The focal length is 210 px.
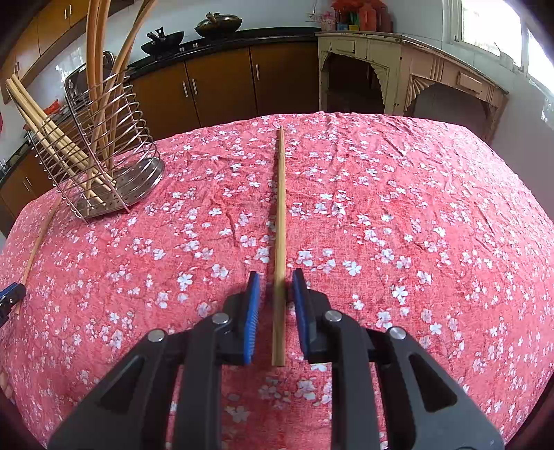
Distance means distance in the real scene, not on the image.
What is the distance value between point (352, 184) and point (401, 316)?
12.3cm

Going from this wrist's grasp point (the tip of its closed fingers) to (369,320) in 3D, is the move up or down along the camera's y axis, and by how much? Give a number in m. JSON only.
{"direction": "down", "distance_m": 0.018}

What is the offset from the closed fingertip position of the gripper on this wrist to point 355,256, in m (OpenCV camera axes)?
(0.052, -0.016, 0.007)

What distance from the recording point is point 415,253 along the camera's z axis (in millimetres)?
132

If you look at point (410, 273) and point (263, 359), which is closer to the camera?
point (263, 359)

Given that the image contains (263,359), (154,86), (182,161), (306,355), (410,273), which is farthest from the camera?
(154,86)

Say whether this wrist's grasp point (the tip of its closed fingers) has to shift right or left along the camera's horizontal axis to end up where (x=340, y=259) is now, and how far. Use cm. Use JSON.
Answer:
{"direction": "right", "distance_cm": 4.1}

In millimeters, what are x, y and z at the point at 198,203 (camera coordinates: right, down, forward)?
(-69, -20, 178)

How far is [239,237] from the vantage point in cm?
15.2

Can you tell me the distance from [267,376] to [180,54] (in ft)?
4.646

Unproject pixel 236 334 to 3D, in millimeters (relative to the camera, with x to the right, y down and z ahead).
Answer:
(-15, 42, 74)

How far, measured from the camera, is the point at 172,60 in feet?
2.671

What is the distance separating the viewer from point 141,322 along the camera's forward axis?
0.363 ft

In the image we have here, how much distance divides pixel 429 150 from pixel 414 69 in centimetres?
43.6

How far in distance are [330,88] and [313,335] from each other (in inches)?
50.43

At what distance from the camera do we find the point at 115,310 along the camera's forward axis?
0.114 metres

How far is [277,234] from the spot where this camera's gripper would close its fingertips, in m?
0.035

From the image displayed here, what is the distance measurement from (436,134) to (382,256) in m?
0.310

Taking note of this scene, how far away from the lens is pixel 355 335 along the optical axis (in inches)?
2.59

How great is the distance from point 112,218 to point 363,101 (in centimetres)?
105.8

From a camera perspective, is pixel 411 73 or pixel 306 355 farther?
pixel 411 73

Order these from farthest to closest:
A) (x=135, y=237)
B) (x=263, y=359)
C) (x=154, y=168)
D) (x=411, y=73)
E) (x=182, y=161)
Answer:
(x=411, y=73) > (x=182, y=161) > (x=154, y=168) > (x=135, y=237) > (x=263, y=359)

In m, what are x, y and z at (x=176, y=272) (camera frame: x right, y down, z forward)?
(-0.070, 0.032, 0.135)

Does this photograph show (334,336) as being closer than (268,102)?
Yes

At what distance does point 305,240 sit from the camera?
0.147 meters

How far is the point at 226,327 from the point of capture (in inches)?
2.94

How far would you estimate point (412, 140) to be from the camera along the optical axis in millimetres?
248
